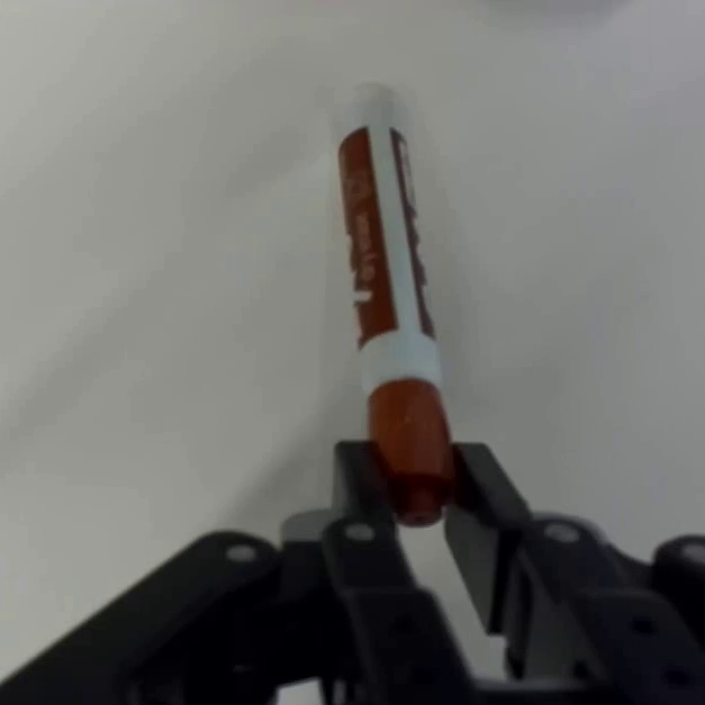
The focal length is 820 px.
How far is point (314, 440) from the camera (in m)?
0.221
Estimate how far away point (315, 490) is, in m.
0.221
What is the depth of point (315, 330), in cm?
22.2
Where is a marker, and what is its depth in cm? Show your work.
Pixel: (400, 367)
Opposite edges: (357, 310), (425, 301)
Apparent span = √((425 − 357)² + (310 − 301)²) = 69 px
Real span ≈ 1.6 cm
Distance from the camera = focal length × real span ÷ apparent span = 820 × 1.6 ÷ 69 = 19.0 cm
